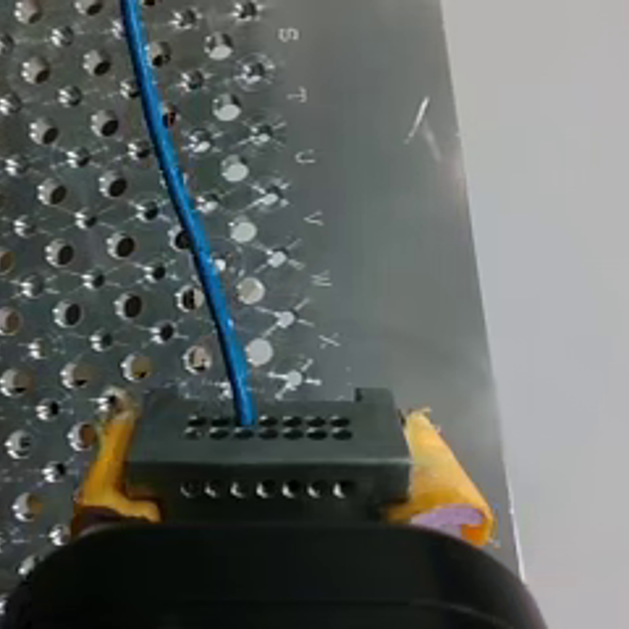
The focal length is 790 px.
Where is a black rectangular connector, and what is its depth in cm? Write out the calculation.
Position in the image: (315, 465)
Endpoints: (129, 454), (407, 454)
Span in the image = 407 − 129 = 278 px
Actual span ≈ 4.2 cm
Distance from the camera = focal length × actual span ÷ span in the image = 790 × 4.2 ÷ 278 = 11.9 cm
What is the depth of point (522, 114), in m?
0.258
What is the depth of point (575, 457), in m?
0.254
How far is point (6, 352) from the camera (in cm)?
25.7
